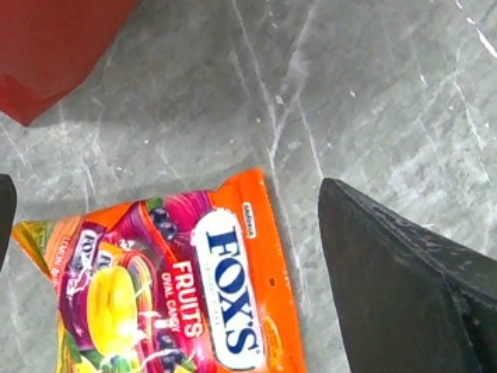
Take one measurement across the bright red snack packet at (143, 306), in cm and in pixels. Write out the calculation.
True size ≈ 14.3 cm
Opposite edges: (57, 323), (287, 278)
Apparent size = √((287 − 57)² + (323 − 278)²) = 234 px
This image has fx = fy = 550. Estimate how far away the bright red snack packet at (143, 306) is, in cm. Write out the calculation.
Depth = focal length × true size ÷ apparent size = 550 × 14.3 ÷ 234 = 33.6 cm
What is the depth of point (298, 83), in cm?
37.5
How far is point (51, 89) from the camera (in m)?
0.315
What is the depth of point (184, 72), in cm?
38.6
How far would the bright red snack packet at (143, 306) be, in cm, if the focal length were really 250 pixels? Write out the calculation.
Depth = focal length × true size ÷ apparent size = 250 × 14.3 ÷ 234 = 15.3 cm
